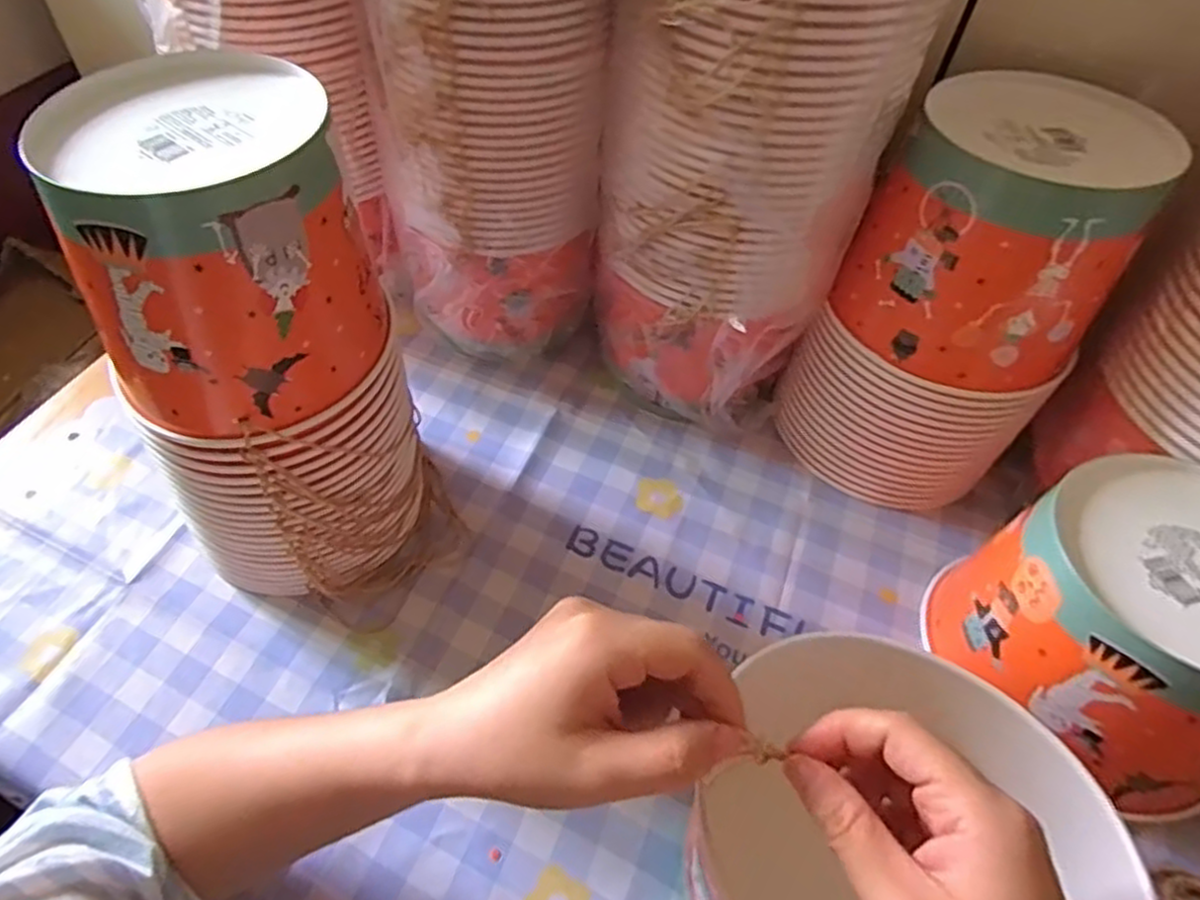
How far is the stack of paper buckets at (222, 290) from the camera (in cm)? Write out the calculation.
Edges: (144, 60), (364, 581)
True span ≈ 33.4 cm
Span in the image = √((364 − 144)² + (581 − 60)²) = 566 px
Focal length ≈ 720 px
Depth = focal length × true span / span in the image = 720 × 33.4 / 566 = 42.5 cm
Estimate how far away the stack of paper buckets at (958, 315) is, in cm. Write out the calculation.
Edges: (1088, 83), (850, 495)
True span ≈ 31.7 cm
Span in the image = √((1088 − 850)² + (495 − 83)²) = 476 px
Depth = focal length × true span / span in the image = 720 × 31.7 / 476 = 47.9 cm
